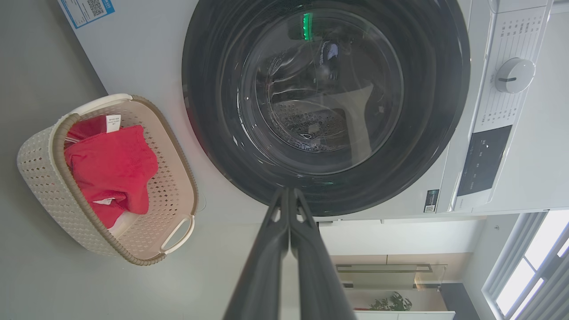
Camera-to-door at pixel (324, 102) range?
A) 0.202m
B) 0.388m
B)
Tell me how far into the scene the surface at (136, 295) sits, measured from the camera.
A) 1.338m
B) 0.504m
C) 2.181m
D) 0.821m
B)
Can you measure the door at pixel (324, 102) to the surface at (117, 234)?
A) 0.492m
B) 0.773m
A)
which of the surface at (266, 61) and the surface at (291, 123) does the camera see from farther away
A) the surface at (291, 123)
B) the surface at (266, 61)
A)
